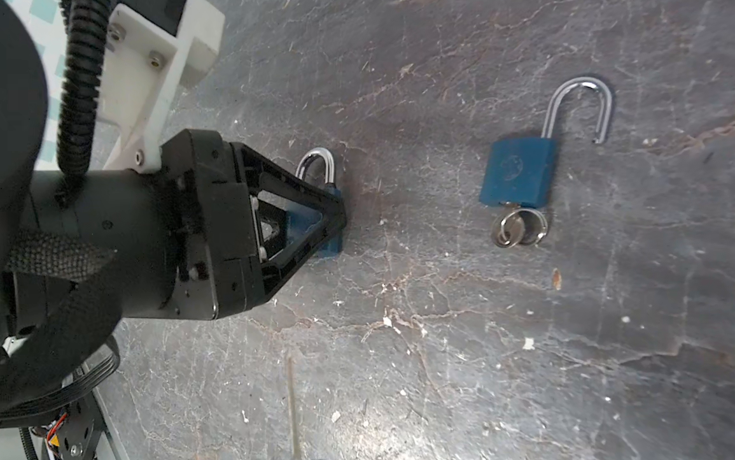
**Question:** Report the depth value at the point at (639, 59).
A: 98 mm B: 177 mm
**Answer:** B

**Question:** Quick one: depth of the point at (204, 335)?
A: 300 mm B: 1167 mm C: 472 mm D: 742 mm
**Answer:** A

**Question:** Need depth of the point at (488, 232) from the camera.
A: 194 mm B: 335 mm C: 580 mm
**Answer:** A

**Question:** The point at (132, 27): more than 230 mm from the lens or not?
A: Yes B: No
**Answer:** B

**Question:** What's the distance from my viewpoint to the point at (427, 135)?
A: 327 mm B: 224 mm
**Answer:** B

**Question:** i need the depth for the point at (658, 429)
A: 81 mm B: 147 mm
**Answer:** B

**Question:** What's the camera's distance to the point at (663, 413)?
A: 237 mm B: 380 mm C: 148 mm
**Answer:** C

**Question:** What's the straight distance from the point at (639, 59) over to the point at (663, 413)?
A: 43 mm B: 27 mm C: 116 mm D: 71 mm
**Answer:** C

